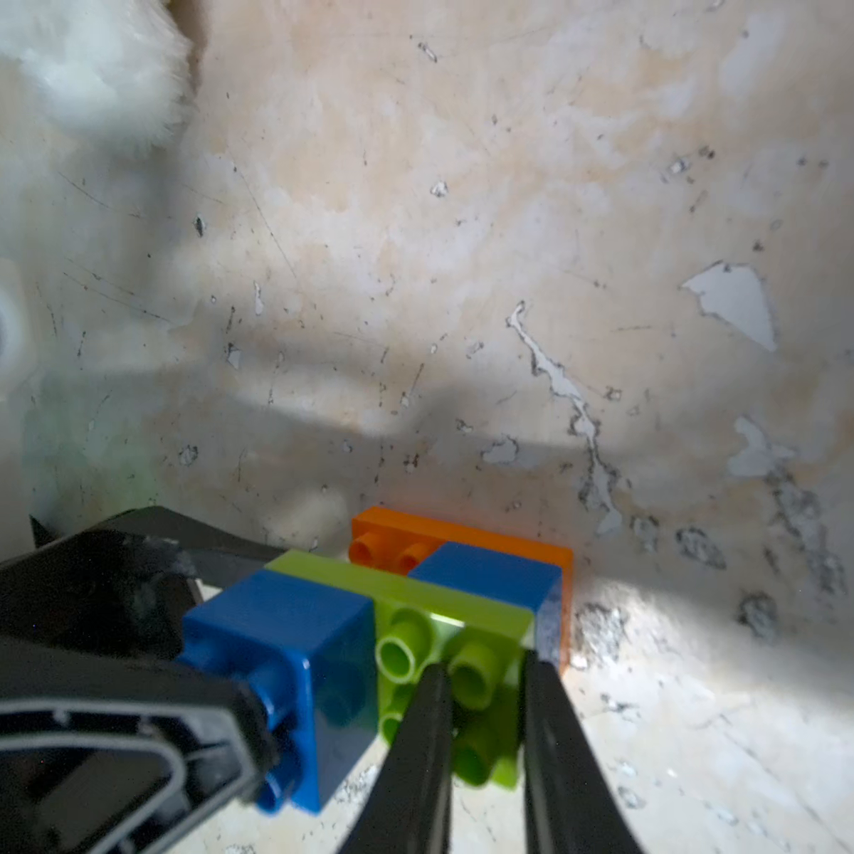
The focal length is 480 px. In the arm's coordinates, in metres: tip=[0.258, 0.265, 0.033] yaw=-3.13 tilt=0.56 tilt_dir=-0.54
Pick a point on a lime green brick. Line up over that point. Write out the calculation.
Lime green brick: pixel (461, 630)
Spot straight below the gripper: (476, 690)
Gap right in the picture ≈ -0.001 m
Gap up in the picture ≈ 0.015 m
Picture right, in the arm's axes = (cos(yaw), sin(yaw)) = (cos(-3.13), sin(-3.13)) = (-1.000, -0.012)
Picture up, in the arm's axes = (-sin(yaw), cos(yaw)) = (0.012, -1.000)
Move = gap right * picture right + gap up * picture up = -0.001 * (-1.000, -0.012) + 0.015 * (0.012, -1.000) = (0.001, -0.015) m
New position = tip + move = (0.258, 0.265) + (0.001, -0.015) = (0.259, 0.250) m
Length of the move = sqrt(0.001^2 + (-0.015)^2) = 0.015 m
Lined up to begin with (within 0.02 m)? 0.015 < 0.02, so yes
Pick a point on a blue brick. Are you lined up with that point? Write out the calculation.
Blue brick: pixel (280, 633)
Spot straight below the gripper: (476, 690)
Gap right in the picture ≈ -0.031 m
Gap up in the picture ≈ 0.013 m
Picture right, in the arm's axes = (cos(yaw), sin(yaw)) = (cos(-3.13), sin(-3.13)) = (-1.000, -0.012)
Picture up, in the arm's axes = (-sin(yaw), cos(yaw)) = (0.012, -1.000)
Move = gap right * picture right + gap up * picture up = -0.031 * (-1.000, -0.012) + 0.013 * (0.012, -1.000) = (0.031, -0.013) m
New position = tip + move = (0.258, 0.265) + (0.031, -0.013) = (0.289, 0.252) m
Length of the move = sqrt(0.031^2 + (-0.013)^2) = 0.034 m
Lined up (within 0.02 m)? 0.034 >= 0.02, so no
